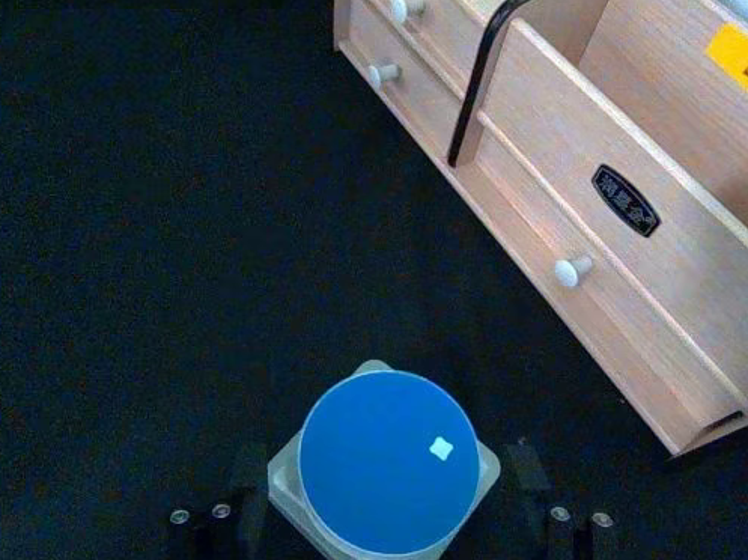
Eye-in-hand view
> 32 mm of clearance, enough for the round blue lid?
No
